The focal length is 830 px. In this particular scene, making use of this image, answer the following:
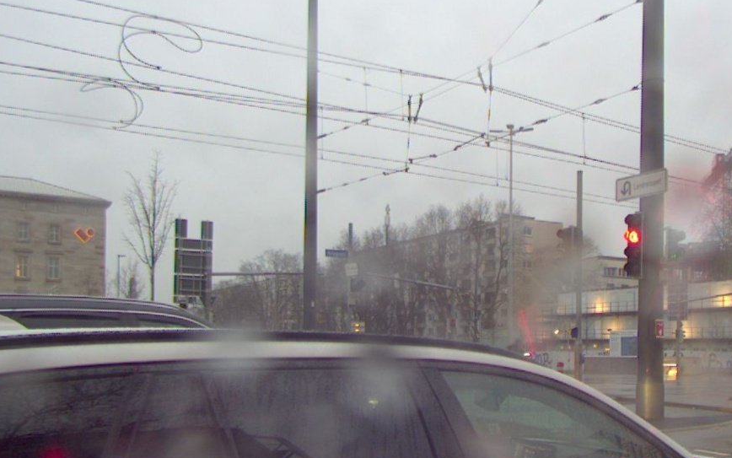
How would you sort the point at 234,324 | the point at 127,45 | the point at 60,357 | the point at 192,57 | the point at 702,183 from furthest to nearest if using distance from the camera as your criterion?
1. the point at 702,183
2. the point at 234,324
3. the point at 192,57
4. the point at 60,357
5. the point at 127,45

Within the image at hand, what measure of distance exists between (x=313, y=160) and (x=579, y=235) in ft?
33.1

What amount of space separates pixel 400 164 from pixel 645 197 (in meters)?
8.29

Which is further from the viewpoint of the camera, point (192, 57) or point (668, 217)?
point (668, 217)

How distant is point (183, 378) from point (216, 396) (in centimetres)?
15

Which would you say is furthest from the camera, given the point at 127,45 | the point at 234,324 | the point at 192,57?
the point at 234,324

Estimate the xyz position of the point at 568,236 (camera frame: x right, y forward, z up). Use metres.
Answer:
(3.87, 15.80, -0.14)

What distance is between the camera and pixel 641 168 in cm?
1470

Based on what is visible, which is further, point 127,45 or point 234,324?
point 234,324

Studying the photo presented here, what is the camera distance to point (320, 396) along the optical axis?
7.48 feet

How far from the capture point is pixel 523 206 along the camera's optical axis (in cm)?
1541

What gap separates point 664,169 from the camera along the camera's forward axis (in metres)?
14.4

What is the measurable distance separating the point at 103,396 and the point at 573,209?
15.0 meters

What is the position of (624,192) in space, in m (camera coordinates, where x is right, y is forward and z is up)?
(4.66, 14.97, 0.61)

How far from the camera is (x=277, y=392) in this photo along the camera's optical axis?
2.18 m

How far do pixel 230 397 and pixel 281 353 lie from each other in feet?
0.56

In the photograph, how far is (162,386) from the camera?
6.66ft

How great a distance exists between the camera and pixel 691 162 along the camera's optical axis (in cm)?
1432

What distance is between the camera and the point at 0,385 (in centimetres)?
189

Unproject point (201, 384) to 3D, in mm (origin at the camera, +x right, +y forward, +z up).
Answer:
(-422, 2129, -386)

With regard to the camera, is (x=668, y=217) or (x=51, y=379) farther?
(x=668, y=217)

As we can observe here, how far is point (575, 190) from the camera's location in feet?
50.3

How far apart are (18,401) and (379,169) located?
71.6ft
